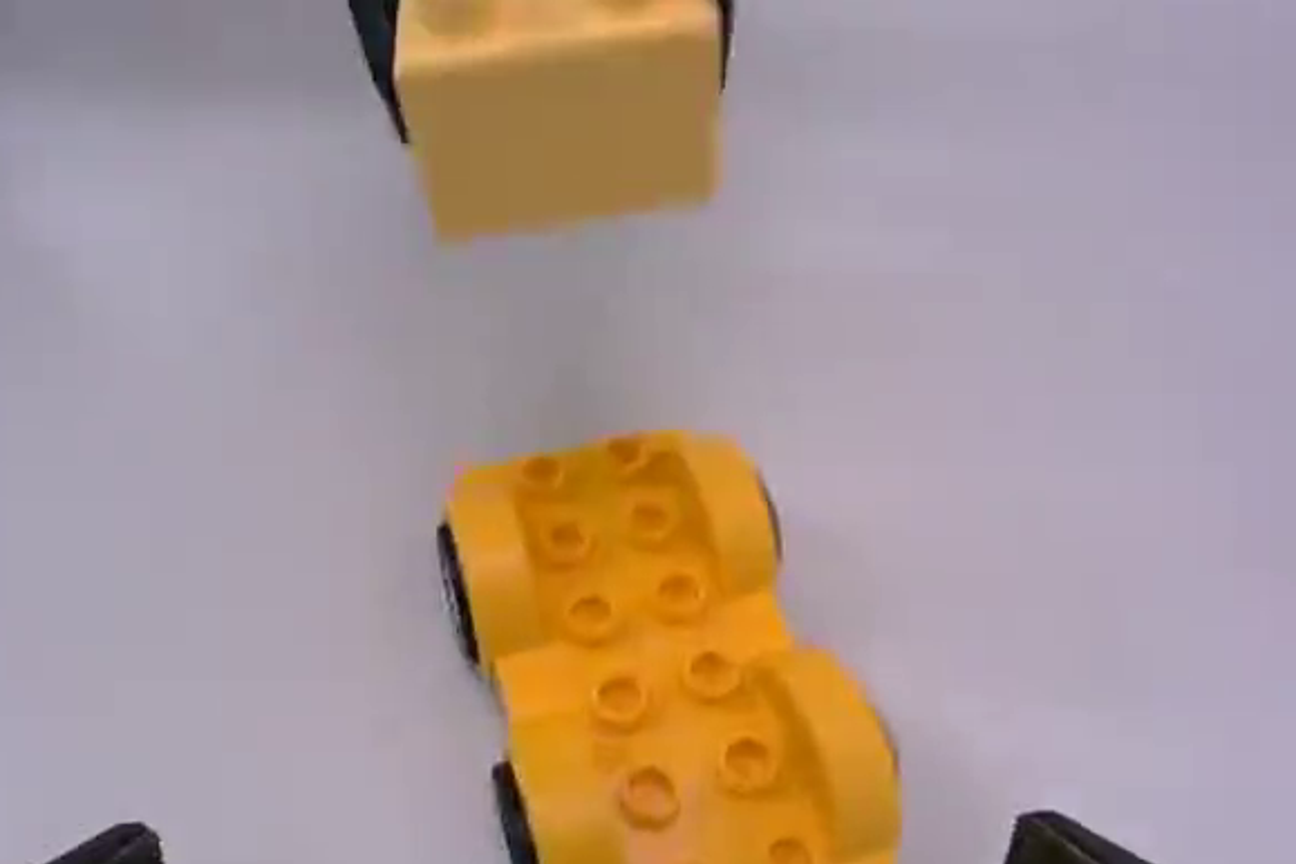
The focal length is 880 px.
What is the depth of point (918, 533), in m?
0.191
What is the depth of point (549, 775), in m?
0.126
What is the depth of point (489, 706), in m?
0.167
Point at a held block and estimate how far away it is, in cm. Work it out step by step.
Position in the image: (565, 133)
Endpoints: (406, 119), (717, 119)
Size in pixels = 717 - 406 = 311 px
Physical size ≈ 3.1 cm
Depth = focal length · physical size / size in pixels = 880 · 3.1 / 311 = 8.8 cm
